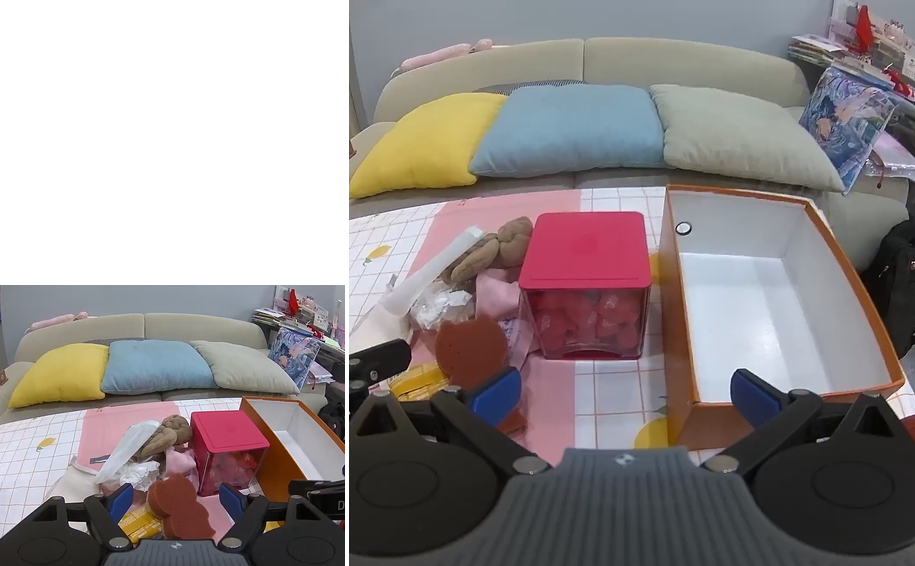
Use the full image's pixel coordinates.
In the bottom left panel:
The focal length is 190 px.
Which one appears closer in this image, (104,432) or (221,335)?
(104,432)

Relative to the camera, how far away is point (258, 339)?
1330 millimetres

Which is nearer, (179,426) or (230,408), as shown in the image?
(179,426)

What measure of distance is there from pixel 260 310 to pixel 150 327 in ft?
3.157

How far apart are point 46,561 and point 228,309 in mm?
1730

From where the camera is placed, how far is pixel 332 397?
116.0 centimetres

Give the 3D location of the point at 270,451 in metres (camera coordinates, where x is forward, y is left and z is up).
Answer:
(0.332, -0.189, -0.047)

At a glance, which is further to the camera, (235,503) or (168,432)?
(168,432)

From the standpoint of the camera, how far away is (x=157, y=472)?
31.4cm

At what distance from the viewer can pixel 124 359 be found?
0.675 meters

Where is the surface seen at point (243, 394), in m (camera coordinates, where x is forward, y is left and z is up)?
(0.736, -0.286, 0.129)

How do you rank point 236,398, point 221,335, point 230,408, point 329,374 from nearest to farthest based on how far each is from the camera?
point 230,408
point 236,398
point 329,374
point 221,335

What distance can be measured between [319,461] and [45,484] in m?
0.671

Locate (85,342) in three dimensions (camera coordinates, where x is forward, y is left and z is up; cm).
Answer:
(107.3, 56.1, 54.9)

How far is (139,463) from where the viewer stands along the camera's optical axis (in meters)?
0.308

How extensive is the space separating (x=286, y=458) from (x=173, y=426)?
209mm

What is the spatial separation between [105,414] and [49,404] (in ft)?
0.871

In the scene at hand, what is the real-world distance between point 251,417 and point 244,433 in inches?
4.11

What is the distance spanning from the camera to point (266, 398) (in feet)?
1.497

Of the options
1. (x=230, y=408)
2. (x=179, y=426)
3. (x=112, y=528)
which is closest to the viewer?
(x=112, y=528)

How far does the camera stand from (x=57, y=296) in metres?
1.005

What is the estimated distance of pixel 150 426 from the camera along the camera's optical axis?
0.333m

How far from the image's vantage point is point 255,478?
38.4 cm
